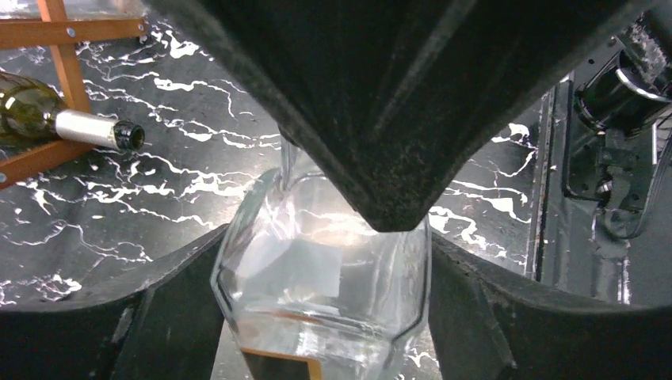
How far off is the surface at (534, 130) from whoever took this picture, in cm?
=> Somewhere near 33.5 cm.
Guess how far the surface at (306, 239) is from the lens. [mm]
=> Estimated at 101 mm.
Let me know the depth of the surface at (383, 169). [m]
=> About 0.069 m.
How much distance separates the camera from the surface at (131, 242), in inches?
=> 13.3 in or so.
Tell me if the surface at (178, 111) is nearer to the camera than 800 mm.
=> yes
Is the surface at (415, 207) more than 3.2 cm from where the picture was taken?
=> yes
